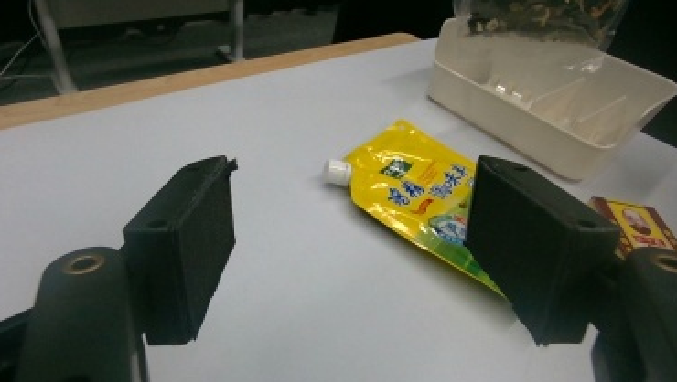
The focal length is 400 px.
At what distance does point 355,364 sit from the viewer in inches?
9.22

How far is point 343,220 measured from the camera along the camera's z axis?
0.326 m

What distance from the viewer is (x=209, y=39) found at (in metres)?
2.173

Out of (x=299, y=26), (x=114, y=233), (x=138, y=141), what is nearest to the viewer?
(x=114, y=233)

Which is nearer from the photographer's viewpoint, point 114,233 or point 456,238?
point 114,233

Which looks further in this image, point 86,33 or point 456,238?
point 86,33

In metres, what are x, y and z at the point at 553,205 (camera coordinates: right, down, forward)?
(0.044, 0.003, 0.083)

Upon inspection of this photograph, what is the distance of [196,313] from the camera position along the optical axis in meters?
0.081

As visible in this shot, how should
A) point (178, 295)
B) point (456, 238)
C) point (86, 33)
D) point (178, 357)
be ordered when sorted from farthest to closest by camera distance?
point (86, 33) > point (456, 238) > point (178, 357) > point (178, 295)

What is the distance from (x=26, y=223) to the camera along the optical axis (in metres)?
0.268

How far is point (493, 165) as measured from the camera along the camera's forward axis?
10.3cm

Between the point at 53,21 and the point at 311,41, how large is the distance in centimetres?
134.4

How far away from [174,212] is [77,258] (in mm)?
19

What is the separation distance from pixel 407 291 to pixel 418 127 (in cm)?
23.6

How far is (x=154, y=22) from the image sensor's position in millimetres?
2035

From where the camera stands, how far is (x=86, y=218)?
281 millimetres

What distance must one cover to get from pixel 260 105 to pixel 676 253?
411 mm

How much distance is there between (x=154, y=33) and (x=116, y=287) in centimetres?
236.7

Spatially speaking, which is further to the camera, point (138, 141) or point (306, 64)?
point (306, 64)

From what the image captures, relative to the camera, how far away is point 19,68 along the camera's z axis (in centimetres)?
161.8

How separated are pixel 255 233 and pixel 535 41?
1.225ft

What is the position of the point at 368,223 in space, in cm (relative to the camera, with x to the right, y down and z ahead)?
(2.5, 2.7, 32.9)

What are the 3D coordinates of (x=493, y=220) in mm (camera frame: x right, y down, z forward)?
(38, 7, 100)
